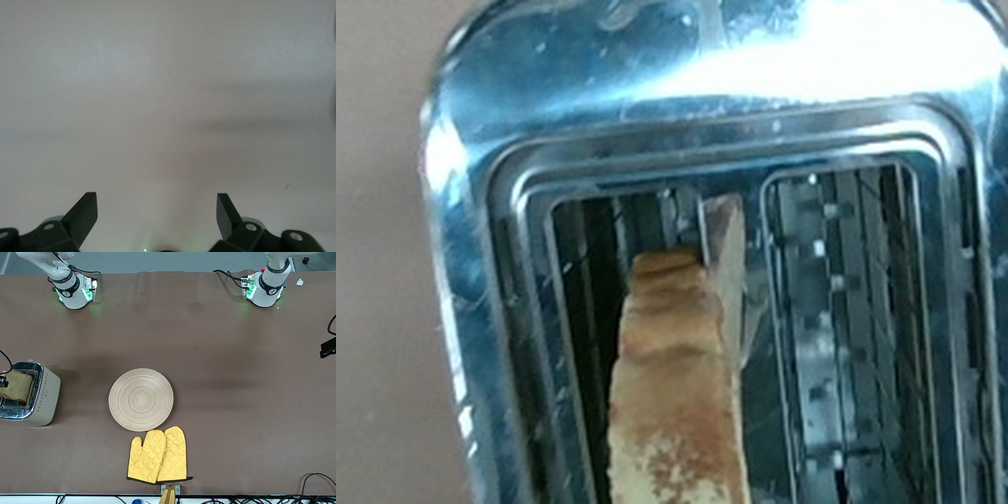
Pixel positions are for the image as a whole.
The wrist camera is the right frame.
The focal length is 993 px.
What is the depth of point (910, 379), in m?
0.294
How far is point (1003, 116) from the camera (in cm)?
23.6
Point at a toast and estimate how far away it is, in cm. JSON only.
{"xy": [679, 476], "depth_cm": 14.0}
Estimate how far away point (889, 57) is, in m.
0.231
